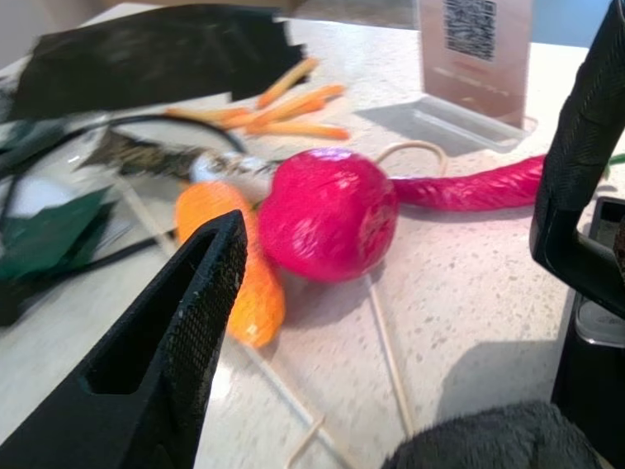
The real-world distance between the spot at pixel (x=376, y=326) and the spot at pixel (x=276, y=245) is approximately 0.072m.
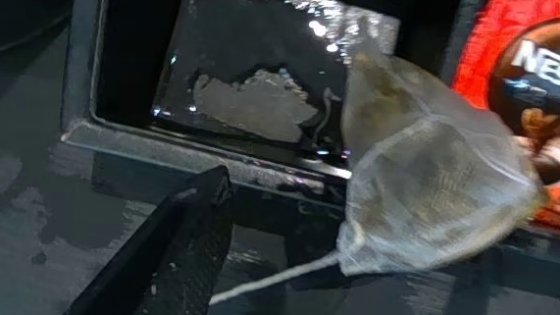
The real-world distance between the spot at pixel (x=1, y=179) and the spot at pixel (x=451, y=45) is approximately 0.147m.
